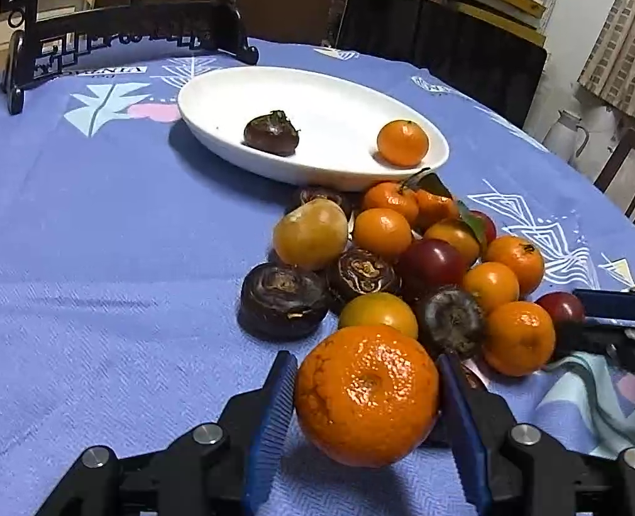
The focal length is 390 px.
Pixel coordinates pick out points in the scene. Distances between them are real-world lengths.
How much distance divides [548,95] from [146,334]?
1.912 m

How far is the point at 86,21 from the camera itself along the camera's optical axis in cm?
38.0

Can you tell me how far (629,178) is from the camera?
1.156 metres

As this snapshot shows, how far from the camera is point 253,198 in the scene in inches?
10.54

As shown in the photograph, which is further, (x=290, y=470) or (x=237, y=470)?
(x=290, y=470)

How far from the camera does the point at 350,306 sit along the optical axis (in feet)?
0.561

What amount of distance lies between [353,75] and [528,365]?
578 millimetres

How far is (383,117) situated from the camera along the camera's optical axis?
1.368 feet

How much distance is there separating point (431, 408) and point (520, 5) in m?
1.835

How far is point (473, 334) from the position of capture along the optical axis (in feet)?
0.593

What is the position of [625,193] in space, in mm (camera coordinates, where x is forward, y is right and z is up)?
(1176, 1222, 271)

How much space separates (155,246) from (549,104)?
1855 millimetres

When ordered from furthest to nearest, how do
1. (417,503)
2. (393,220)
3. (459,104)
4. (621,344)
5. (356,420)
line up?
1. (459,104)
2. (393,220)
3. (621,344)
4. (417,503)
5. (356,420)

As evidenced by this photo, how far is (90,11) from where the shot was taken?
0.375 metres

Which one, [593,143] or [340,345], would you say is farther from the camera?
[593,143]

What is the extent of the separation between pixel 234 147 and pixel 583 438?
26.8cm

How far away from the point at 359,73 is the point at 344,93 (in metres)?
0.238

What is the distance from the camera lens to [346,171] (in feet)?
0.819

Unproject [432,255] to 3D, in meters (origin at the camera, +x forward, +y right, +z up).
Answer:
(0.205, 0.063, 0.002)

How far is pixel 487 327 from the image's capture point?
18.3cm

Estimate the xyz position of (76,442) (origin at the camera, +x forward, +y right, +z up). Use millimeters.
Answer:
(117, -97, -70)

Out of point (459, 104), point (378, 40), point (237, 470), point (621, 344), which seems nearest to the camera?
point (237, 470)
